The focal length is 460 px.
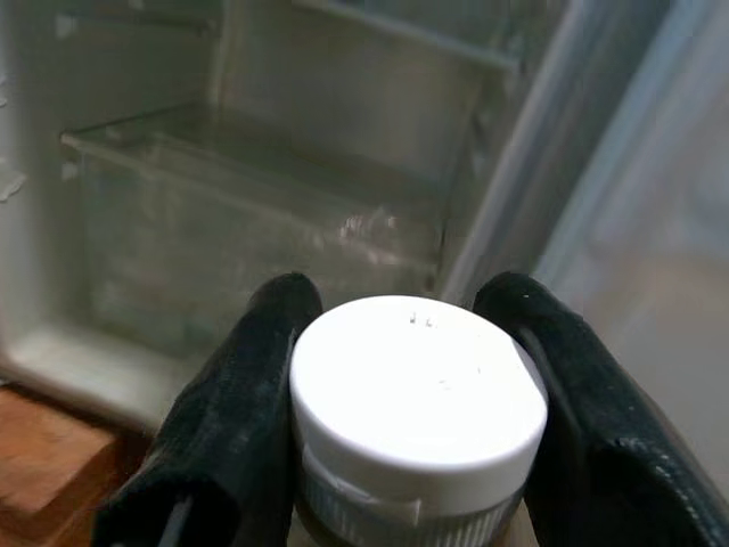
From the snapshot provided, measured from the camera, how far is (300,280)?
9.1 centimetres

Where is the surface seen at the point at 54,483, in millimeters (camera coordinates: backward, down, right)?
(-426, 201, -283)

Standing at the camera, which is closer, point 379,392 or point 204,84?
point 379,392

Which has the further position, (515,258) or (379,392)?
(515,258)

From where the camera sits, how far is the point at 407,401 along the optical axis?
6.2 centimetres

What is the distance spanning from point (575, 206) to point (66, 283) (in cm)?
48.9

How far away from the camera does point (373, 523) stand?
0.191 ft

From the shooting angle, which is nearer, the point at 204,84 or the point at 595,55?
the point at 595,55

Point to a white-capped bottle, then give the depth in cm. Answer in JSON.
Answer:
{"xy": [418, 415], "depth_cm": 6.0}

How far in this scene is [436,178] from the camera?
1.994ft

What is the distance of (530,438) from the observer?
59 millimetres

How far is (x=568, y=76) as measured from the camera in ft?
0.815

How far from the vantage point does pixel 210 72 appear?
2.005 ft

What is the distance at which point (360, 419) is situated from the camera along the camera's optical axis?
0.192 feet

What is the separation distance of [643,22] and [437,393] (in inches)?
8.66

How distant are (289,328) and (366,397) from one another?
0.060 feet

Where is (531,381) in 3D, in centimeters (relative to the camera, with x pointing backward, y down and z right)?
(-6.6, 1.7, 2.4)

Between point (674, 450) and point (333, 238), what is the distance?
37.7 cm
